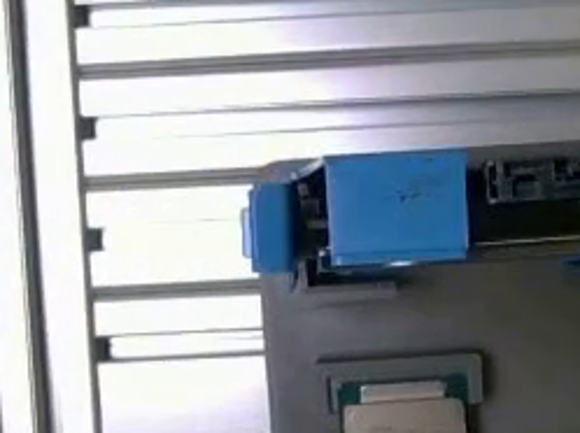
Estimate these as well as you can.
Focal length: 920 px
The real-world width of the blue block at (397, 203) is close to 2.5 cm.
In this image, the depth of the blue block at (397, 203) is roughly 16.7 cm.
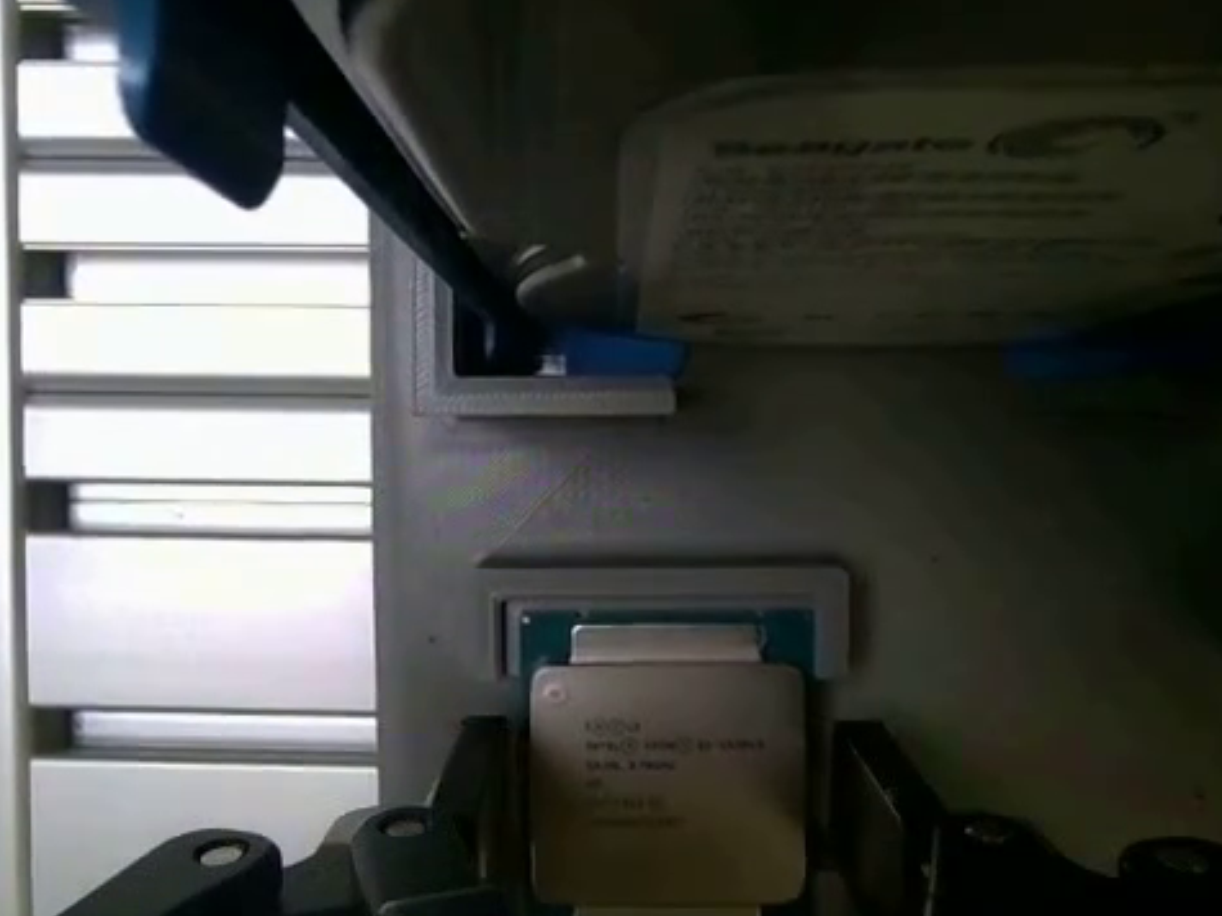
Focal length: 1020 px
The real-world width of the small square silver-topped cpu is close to 4.0 cm.
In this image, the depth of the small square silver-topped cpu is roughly 14.8 cm.
